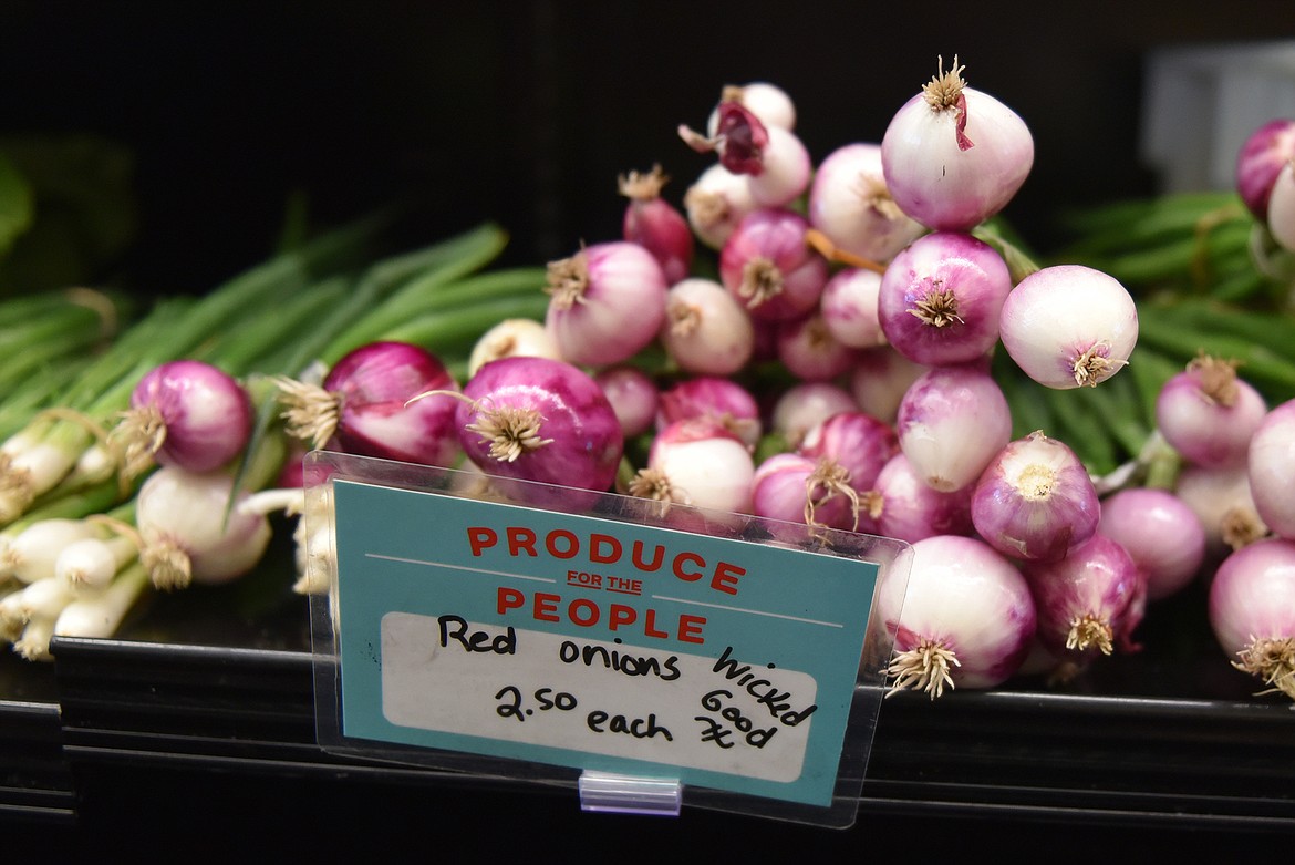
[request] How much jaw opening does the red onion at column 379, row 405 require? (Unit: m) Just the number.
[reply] 0.041
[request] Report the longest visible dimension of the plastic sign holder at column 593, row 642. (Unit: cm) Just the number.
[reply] 19.6
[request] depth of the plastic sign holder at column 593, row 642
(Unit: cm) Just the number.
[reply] 47.0
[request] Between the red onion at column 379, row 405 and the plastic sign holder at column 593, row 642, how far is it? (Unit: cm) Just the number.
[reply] 11.6
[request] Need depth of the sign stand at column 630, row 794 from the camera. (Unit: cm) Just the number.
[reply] 48.9
